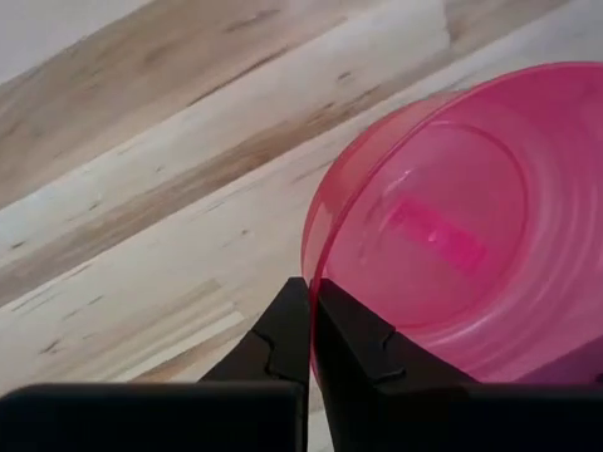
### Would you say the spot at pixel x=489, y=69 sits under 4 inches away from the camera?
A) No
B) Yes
A

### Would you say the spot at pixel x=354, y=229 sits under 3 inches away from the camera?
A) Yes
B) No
B

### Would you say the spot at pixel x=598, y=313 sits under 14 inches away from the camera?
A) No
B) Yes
B

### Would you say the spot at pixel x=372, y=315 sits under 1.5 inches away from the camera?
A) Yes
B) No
B

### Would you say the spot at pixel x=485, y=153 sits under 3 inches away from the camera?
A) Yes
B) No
B

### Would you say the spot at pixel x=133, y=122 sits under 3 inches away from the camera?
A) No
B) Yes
A

